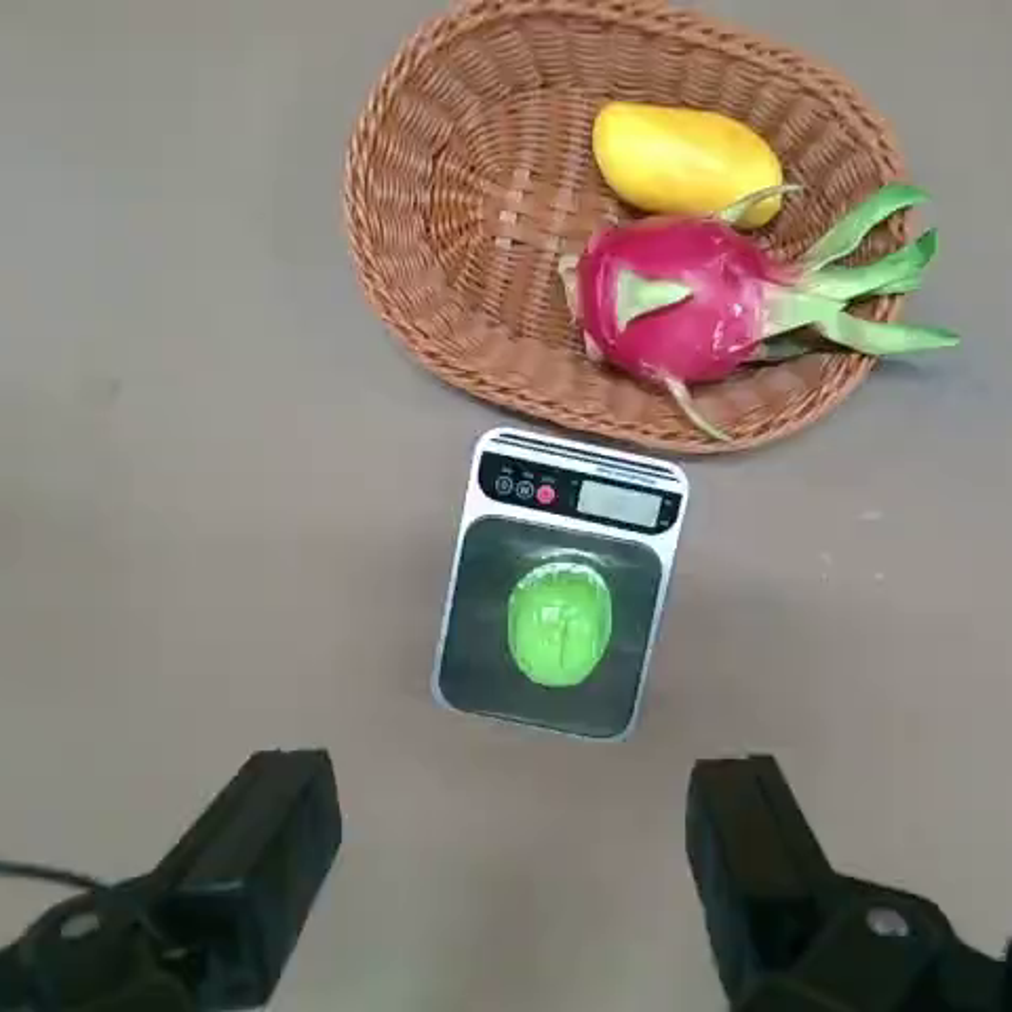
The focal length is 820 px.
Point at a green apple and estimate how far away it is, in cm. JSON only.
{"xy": [557, 623], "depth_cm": 48.2}
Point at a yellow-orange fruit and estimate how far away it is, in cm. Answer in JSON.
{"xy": [684, 159], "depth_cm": 47.6}
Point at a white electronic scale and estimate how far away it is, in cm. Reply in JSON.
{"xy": [580, 492], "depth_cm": 55.6}
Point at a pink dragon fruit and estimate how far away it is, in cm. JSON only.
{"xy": [684, 298], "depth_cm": 43.3}
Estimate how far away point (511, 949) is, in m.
0.625
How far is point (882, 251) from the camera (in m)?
0.486
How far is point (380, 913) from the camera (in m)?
0.624
